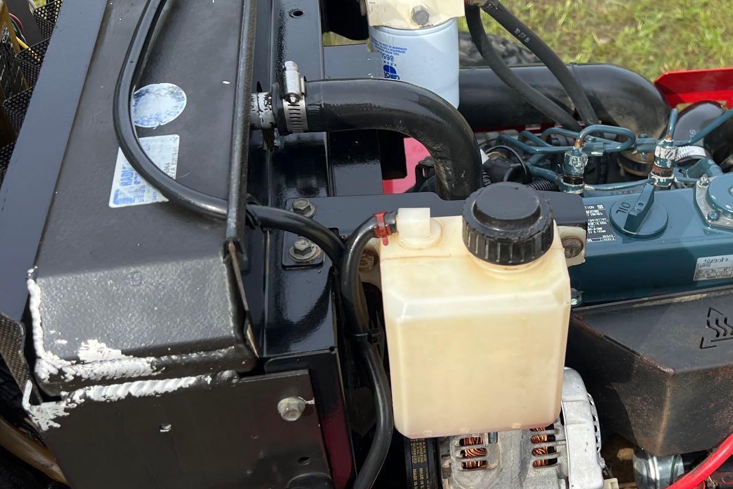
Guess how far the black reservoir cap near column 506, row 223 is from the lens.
approx. 33.9in
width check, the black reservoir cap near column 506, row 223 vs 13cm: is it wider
no
